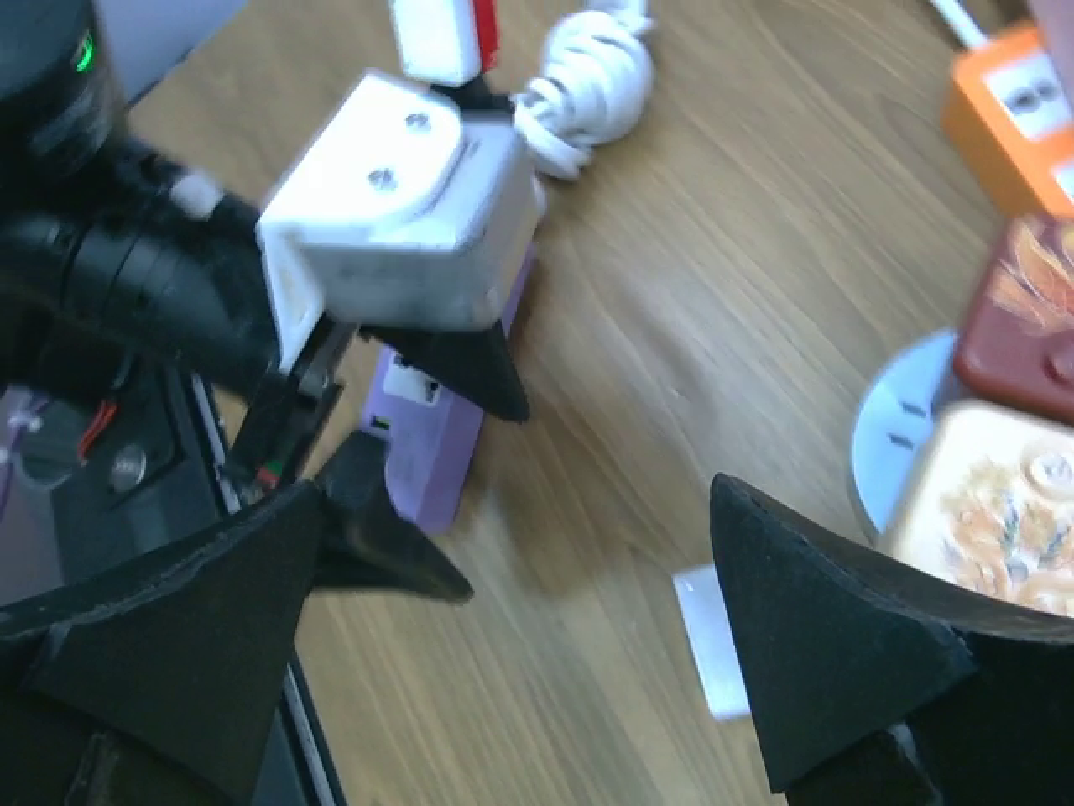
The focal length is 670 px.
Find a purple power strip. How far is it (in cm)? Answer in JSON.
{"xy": [430, 427], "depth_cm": 29.4}
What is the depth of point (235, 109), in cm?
44.6
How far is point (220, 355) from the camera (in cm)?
18.6
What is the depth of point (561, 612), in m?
0.293
